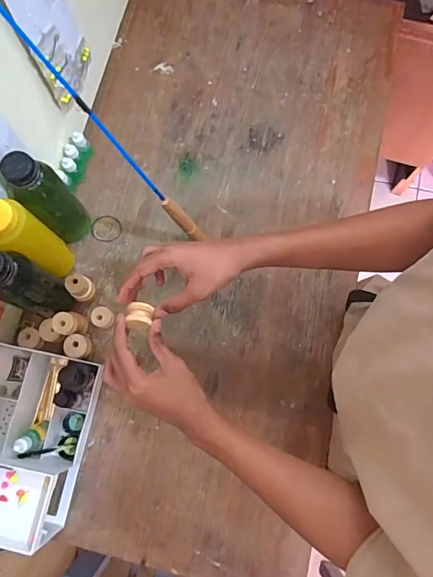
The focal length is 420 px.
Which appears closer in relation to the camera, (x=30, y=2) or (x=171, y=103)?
(x=30, y=2)

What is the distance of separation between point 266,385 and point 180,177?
1.189 feet

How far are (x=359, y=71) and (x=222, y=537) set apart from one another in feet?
2.55

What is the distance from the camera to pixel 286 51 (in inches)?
29.69

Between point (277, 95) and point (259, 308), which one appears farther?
point (277, 95)

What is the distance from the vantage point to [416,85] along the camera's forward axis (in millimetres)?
968

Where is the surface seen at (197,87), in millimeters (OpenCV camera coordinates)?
(-34, -353, 738)

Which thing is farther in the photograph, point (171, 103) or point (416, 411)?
point (171, 103)

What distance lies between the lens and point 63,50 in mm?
568

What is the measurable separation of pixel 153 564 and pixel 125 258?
0.44 metres

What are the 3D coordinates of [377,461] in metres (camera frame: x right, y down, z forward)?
(0.132, 0.142, 0.339)

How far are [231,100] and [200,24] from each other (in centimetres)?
16.2

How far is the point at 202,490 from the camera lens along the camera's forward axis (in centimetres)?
58.7

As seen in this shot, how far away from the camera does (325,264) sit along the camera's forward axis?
0.46 metres

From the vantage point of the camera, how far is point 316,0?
77.8 cm

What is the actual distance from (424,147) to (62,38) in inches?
39.65

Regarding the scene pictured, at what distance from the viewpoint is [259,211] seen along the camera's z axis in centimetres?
68.7

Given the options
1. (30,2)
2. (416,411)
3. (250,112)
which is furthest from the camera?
(250,112)

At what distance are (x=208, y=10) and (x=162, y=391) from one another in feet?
2.27

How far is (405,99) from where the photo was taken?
3.301 feet

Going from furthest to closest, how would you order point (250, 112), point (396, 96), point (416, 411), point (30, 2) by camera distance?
point (396, 96) → point (250, 112) → point (30, 2) → point (416, 411)

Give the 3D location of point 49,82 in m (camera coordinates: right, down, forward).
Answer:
(-0.232, -0.285, 0.583)

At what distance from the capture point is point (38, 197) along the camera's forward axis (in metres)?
0.54
